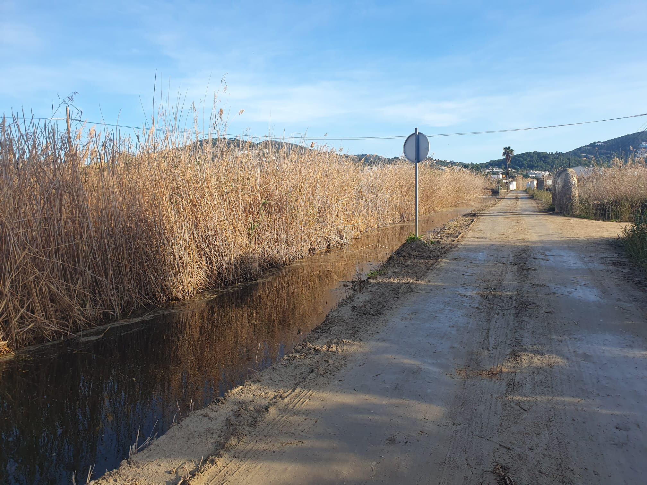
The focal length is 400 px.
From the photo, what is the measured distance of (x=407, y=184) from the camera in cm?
1803

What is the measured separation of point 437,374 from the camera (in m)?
3.39

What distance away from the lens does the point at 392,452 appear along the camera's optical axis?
7.94 feet

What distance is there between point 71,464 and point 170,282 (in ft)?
12.2

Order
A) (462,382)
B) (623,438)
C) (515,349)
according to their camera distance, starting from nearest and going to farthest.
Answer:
(623,438) < (462,382) < (515,349)

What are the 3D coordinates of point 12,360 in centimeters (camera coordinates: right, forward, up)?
(-329, 427, -124)

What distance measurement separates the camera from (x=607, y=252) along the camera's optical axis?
814 centimetres

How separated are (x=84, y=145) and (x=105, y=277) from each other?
182 cm

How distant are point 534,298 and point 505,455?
348 centimetres

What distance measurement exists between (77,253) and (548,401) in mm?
5428

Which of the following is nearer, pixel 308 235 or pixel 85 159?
pixel 85 159

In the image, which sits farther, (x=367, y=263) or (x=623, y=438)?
(x=367, y=263)

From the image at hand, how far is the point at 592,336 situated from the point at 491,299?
1.45 m

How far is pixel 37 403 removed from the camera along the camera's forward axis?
3.51 metres

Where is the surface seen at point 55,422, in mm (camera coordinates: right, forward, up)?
(-2133, 3215, -1436)

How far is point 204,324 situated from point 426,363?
122 inches

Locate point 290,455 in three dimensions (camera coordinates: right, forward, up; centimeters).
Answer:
(-20, 246, -129)

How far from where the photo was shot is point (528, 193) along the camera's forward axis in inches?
1790

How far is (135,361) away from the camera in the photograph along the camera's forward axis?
4.32 meters

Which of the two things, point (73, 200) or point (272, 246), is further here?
point (272, 246)

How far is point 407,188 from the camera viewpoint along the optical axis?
18.1 meters

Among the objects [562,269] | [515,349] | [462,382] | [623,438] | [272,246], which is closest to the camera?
[623,438]

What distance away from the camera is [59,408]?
11.3 ft
